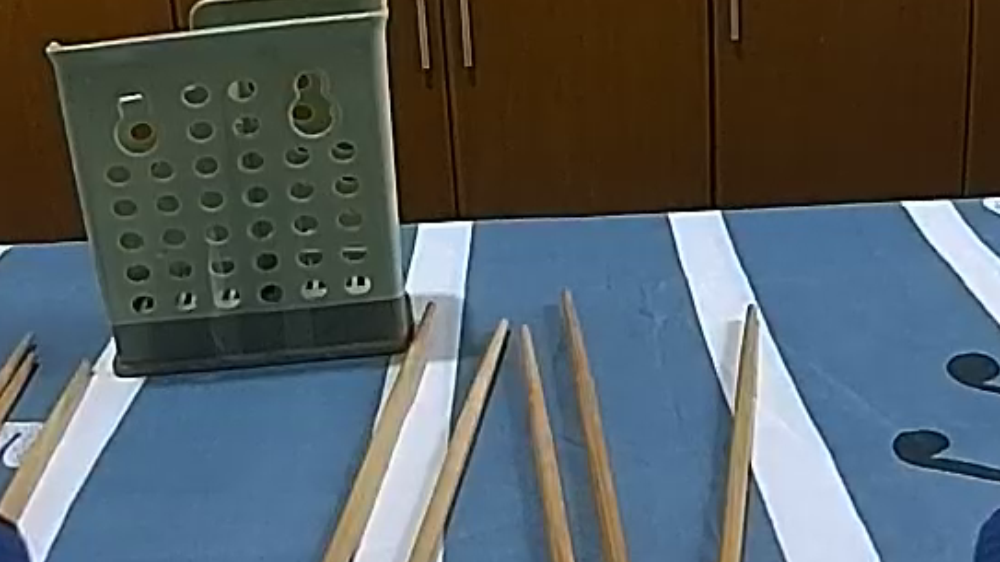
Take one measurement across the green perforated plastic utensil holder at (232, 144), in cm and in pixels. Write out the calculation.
True span ~ 12.7 cm
Opposite edges: (77, 194), (393, 166)
Span in pixels = sqrt((393 - 77)**2 + (194 - 166)**2) = 317 px
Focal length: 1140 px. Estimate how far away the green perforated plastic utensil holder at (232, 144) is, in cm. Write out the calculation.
Distance = focal length * true span / span in pixels = 1140 * 12.7 / 317 = 45.7 cm
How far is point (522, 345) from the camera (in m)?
0.463
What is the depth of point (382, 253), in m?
0.454
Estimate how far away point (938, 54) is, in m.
1.616
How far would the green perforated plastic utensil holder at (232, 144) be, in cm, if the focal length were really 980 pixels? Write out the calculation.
Distance = focal length * true span / span in pixels = 980 * 12.7 / 317 = 39.3 cm
